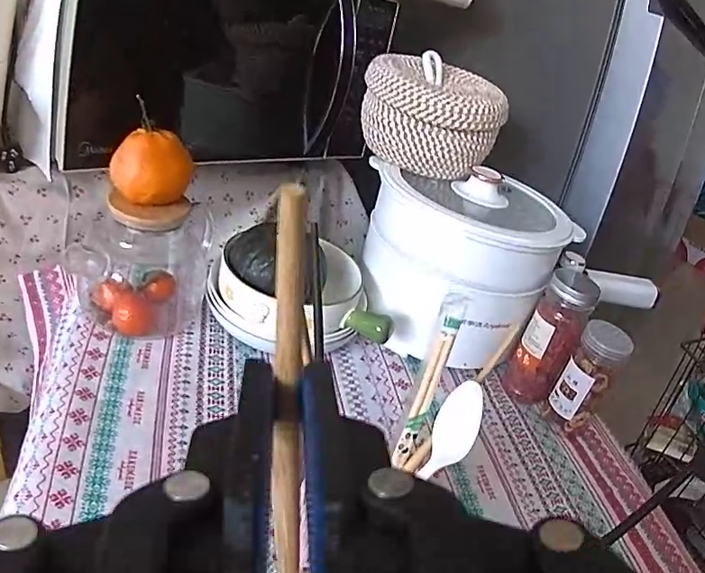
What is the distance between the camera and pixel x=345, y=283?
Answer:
Approx. 59.3 cm
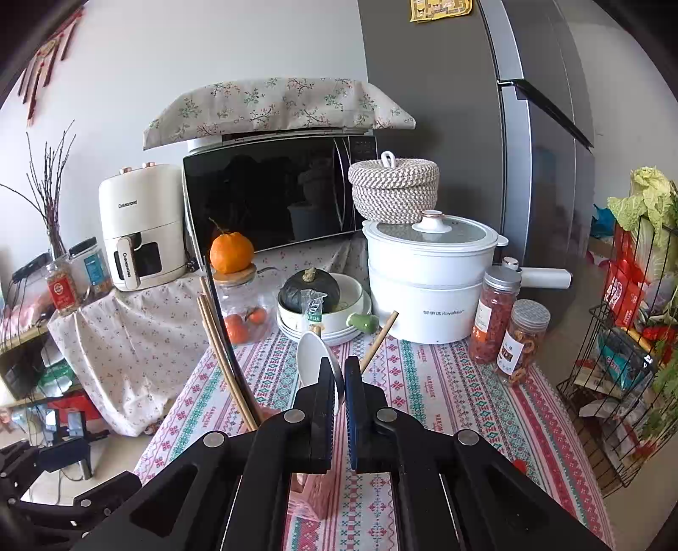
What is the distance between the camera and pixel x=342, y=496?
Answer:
Approx. 21.6 cm
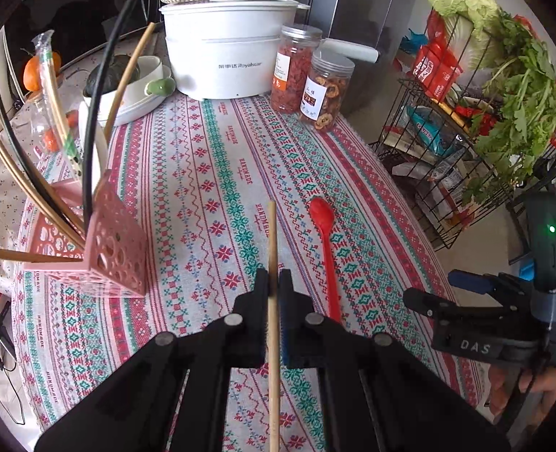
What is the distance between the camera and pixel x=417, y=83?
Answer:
Approx. 28.4 cm
